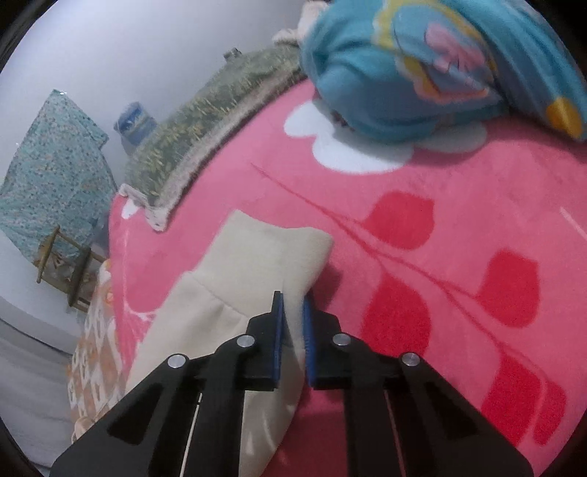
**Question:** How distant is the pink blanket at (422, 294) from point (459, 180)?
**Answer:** I get 8.8 centimetres.

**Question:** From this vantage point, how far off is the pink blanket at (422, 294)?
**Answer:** Roughly 10.3 centimetres from the viewpoint.

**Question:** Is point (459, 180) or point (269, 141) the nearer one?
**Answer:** It looks like point (459, 180) is nearer.

